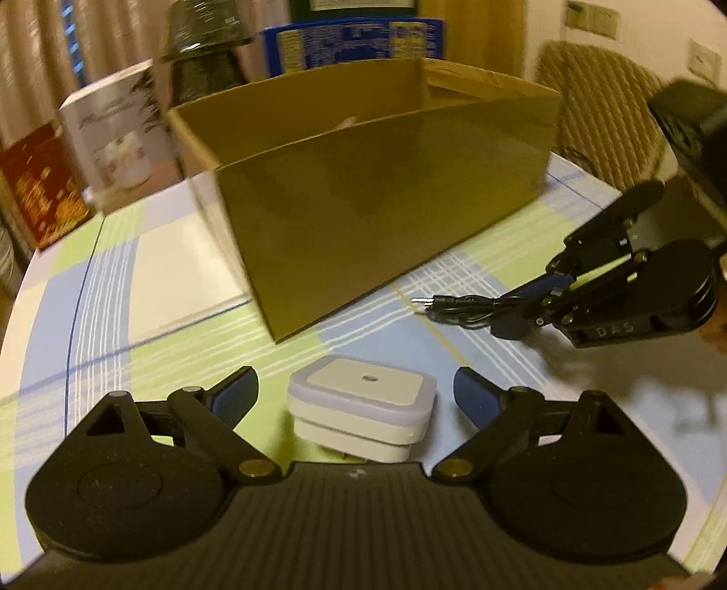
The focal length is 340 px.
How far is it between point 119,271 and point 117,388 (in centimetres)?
14.5

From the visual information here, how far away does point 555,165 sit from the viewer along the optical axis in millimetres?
398

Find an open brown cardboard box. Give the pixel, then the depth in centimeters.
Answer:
[386, 190], 19.2 centimeters

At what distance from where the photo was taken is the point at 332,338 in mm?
211

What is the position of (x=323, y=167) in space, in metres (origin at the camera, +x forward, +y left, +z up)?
(0.154, 0.020, 0.062)

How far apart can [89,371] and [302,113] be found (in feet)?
1.07

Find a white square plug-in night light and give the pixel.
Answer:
(361, 408)

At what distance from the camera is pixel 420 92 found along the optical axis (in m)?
0.38

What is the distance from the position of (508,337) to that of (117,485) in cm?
21.3

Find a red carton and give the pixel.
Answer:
(40, 186)

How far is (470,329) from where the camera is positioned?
21.2cm

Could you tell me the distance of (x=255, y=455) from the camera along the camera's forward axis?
0.07 metres

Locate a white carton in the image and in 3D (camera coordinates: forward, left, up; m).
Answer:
[117,135], at (0.292, 0.304, 0.197)

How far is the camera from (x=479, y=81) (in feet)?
1.00

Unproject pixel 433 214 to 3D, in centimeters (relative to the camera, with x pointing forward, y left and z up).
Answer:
(23.1, -4.8, 5.8)

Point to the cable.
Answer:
(468,309)

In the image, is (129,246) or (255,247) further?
(129,246)

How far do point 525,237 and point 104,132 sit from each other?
48.5 cm

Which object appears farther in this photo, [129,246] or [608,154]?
[608,154]

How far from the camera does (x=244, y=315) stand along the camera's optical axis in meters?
0.23

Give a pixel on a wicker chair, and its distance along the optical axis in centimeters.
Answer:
(599, 113), 59.0 centimeters

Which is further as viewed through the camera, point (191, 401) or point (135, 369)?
point (135, 369)

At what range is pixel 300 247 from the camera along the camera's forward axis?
174 mm
